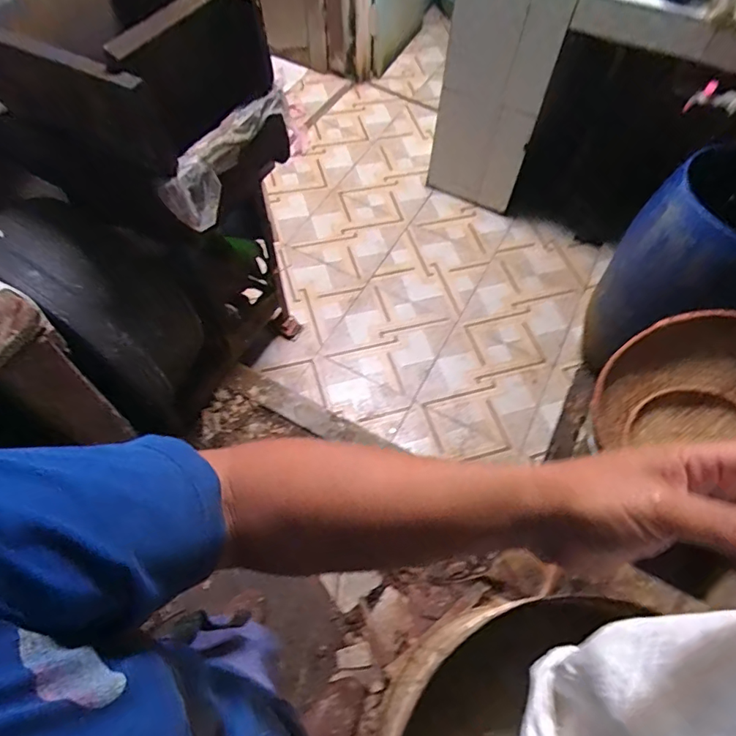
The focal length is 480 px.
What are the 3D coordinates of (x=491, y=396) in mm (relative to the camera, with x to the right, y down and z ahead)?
(450, 103, 1757)

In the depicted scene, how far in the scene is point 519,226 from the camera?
221.4cm

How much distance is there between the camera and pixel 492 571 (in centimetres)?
127.6

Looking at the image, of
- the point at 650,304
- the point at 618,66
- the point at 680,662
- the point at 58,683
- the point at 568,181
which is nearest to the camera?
the point at 58,683

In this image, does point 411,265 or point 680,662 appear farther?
point 411,265

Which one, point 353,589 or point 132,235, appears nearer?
point 132,235

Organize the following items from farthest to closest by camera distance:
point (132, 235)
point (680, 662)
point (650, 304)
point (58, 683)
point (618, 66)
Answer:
point (618, 66) > point (650, 304) > point (132, 235) > point (680, 662) > point (58, 683)

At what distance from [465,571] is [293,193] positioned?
1.72 metres

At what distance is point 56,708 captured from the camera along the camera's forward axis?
187 mm

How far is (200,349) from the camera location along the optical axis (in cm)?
138.5

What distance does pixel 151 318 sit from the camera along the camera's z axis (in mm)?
1120

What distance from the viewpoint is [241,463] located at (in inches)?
12.78

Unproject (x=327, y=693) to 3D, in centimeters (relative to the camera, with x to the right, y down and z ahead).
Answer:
(-9.8, 78.1, 115.6)

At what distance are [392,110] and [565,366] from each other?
167.6 centimetres

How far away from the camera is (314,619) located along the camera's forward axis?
125.3 cm

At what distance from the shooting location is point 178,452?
1.012 ft

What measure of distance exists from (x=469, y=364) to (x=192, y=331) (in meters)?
1.01

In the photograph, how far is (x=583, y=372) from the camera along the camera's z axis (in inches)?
70.92

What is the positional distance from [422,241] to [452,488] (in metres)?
1.96

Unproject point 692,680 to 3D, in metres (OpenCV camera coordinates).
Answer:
(0.221, 0.213, 0.328)

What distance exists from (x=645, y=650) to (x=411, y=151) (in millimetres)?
2394

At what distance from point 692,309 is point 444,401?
79.5 cm

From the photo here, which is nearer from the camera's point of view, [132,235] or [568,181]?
[132,235]
